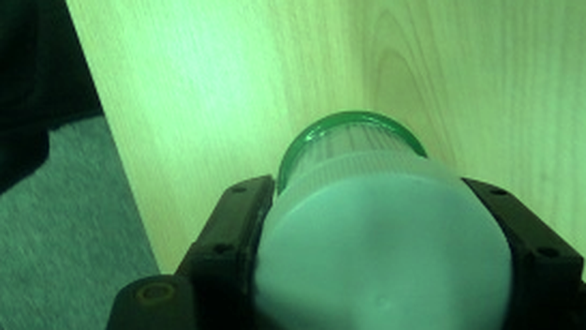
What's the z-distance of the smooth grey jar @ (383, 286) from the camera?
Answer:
2.9 inches.
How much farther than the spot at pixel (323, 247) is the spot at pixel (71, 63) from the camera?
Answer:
7.5 inches behind.
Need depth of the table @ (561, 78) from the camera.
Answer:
7.5 inches, roughly.
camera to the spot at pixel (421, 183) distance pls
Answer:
It's 2.8 inches away.
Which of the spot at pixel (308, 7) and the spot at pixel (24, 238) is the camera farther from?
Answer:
It would be the spot at pixel (24, 238).
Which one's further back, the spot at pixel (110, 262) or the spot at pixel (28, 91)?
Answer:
The farther one is the spot at pixel (110, 262).
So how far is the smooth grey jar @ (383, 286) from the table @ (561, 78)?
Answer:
Looks like 6.4 inches.
